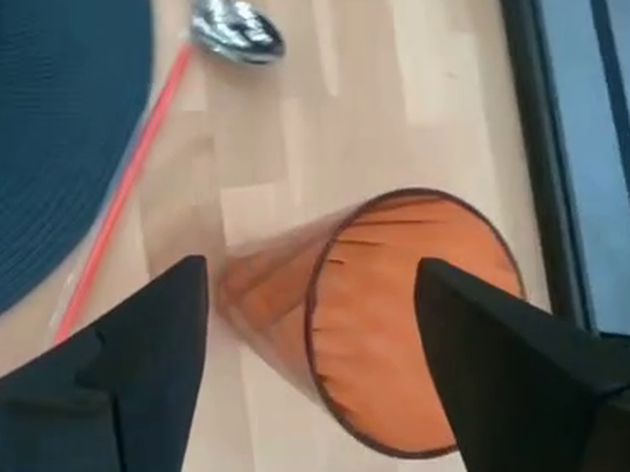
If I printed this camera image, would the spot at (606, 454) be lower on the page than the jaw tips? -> yes
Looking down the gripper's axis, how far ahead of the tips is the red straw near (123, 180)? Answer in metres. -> 0.199
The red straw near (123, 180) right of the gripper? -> no
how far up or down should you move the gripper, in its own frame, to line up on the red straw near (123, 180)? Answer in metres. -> 0.048 down
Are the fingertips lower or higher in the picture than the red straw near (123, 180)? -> lower
